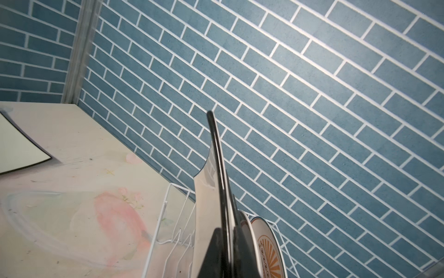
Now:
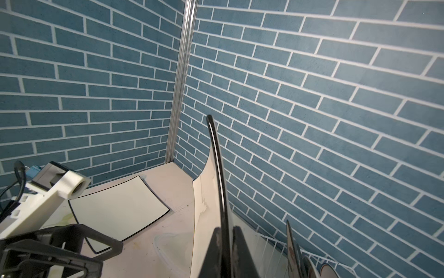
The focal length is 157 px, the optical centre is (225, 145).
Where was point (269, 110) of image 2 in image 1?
[219, 50]
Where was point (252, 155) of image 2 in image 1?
[193, 105]
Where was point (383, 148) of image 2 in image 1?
[319, 107]
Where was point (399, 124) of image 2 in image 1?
[335, 84]
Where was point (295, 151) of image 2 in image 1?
[241, 103]
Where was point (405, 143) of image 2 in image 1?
[336, 103]
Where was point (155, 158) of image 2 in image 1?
[41, 92]
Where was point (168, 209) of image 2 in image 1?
[48, 157]
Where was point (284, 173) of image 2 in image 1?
[226, 128]
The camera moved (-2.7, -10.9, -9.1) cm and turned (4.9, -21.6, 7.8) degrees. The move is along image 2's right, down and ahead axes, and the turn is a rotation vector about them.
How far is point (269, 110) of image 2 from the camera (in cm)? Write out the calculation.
Match in image 1: (219, 50)
Lens distortion: small, but non-square pixels can throw off triangulation
Depth ≈ 53.4 cm
